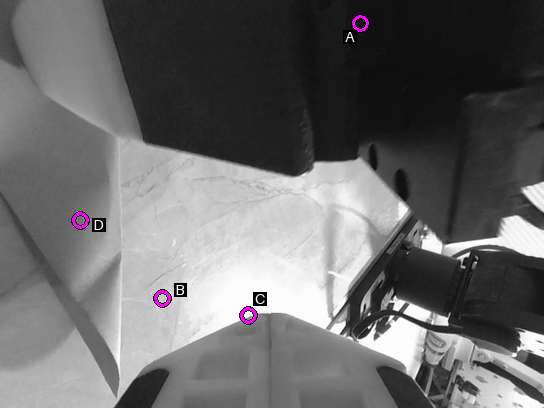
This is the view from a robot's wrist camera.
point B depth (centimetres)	13.1
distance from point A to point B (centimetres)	11.6
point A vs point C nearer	point A
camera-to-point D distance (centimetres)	9.8
